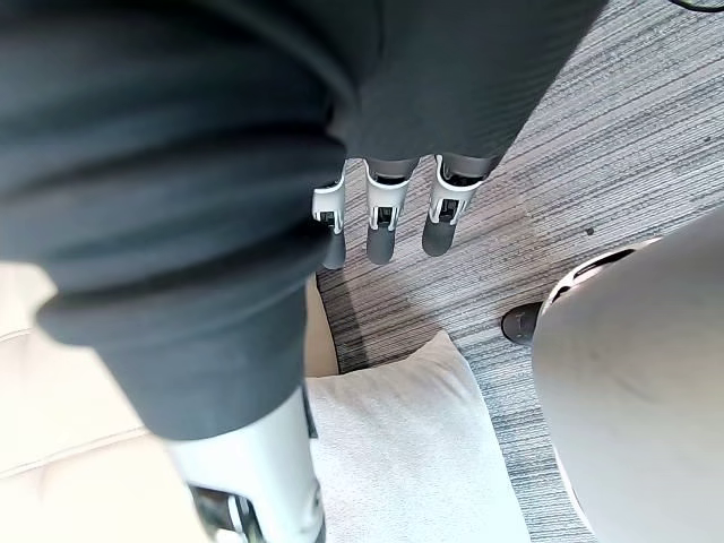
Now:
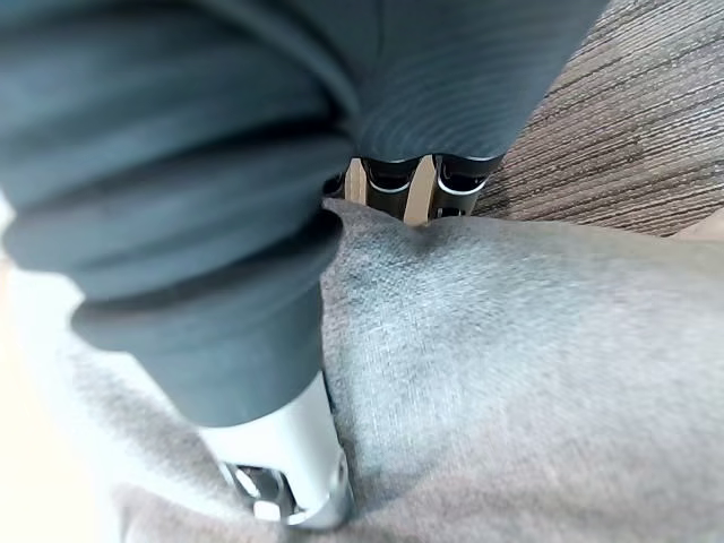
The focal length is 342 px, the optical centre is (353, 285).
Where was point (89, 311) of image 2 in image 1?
on the gripper
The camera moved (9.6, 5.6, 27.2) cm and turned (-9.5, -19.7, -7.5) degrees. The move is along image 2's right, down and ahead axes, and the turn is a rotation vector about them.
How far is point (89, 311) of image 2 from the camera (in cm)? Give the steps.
In image 1: it moves with the camera, so can't triangulate
Depth ≈ 5.8 cm
